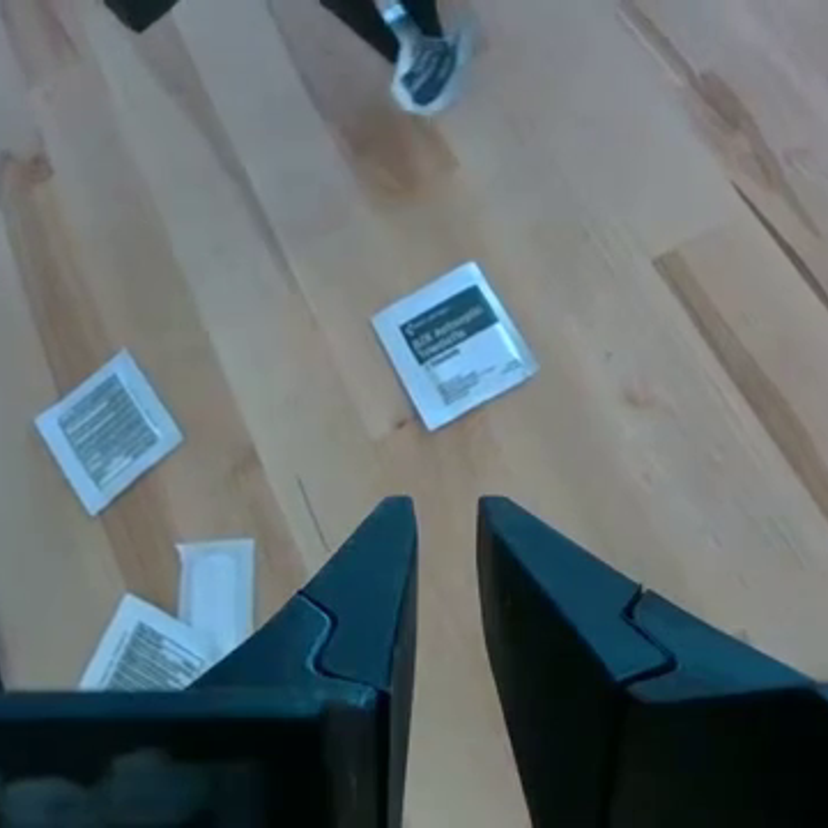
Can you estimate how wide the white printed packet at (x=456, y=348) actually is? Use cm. Around 5.0 centimetres.
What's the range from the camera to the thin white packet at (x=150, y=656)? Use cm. Around 29.6 centimetres.
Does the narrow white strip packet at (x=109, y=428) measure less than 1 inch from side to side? No.
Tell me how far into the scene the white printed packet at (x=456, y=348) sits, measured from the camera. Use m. Around 0.303 metres.
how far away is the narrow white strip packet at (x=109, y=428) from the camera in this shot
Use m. Around 0.330 metres.
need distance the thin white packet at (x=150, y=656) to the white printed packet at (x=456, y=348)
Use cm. Around 17.3 centimetres.
